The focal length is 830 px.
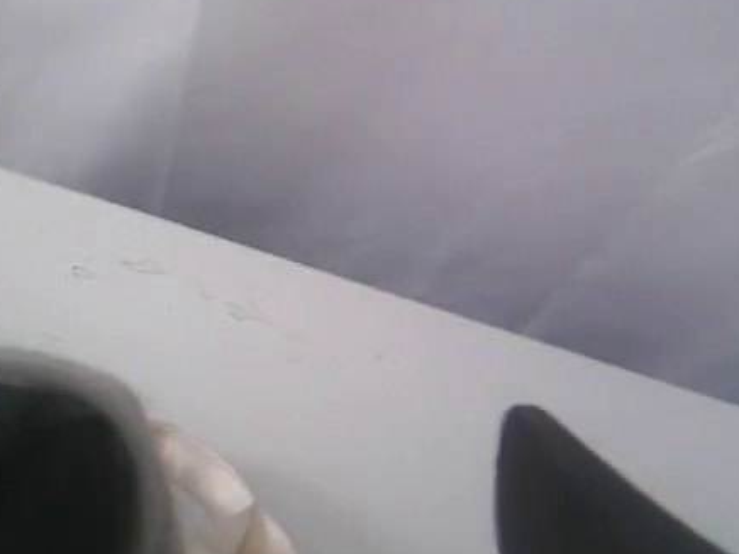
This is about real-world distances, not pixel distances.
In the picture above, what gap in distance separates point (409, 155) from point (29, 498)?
1.156 feet

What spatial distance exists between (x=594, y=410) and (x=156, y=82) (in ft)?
0.860

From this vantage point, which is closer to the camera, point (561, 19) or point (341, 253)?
point (561, 19)

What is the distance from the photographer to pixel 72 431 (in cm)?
9.9

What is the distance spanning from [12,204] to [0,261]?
29mm

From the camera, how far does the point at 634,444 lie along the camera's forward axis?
404mm

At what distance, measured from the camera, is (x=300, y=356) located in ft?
1.184

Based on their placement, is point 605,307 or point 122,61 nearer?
point 122,61

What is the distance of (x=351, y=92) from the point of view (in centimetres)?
39.5

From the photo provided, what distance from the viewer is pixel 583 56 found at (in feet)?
1.201

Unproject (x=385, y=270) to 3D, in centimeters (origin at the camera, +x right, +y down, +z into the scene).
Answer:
(0.9, -0.4, 48.5)

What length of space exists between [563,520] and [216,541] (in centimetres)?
20.9

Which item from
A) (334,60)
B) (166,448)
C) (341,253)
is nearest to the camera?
(166,448)

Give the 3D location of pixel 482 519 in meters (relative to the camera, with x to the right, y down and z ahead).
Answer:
(0.045, 0.098, 0.351)

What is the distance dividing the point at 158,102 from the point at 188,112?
0.016 meters

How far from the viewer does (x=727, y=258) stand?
0.461m

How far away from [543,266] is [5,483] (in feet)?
1.369

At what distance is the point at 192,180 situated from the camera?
44.6 cm

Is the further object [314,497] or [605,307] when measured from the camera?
[605,307]

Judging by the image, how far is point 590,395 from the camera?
0.410 metres

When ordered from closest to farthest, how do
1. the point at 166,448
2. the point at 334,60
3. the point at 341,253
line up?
the point at 166,448, the point at 334,60, the point at 341,253

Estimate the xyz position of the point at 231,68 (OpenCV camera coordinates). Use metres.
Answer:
(-0.066, -0.099, 0.391)

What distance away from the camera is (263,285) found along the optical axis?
14.73 inches
